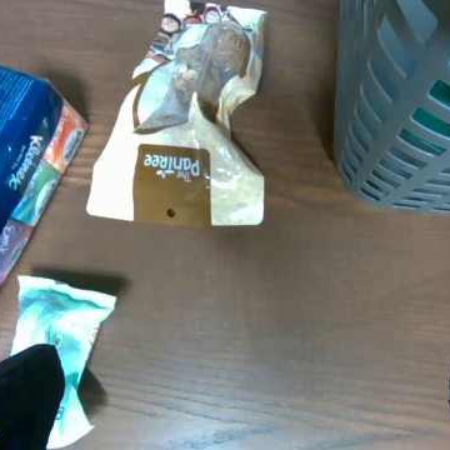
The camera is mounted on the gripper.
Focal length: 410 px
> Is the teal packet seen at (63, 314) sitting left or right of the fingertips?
left
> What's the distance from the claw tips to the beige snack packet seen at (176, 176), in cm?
25.8 cm
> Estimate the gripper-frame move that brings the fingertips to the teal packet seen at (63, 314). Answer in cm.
left 14.0 cm; down 11.5 cm; forward 16.5 cm
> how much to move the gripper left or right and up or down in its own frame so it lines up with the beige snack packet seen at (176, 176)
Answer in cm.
left 6.5 cm; down 3.9 cm
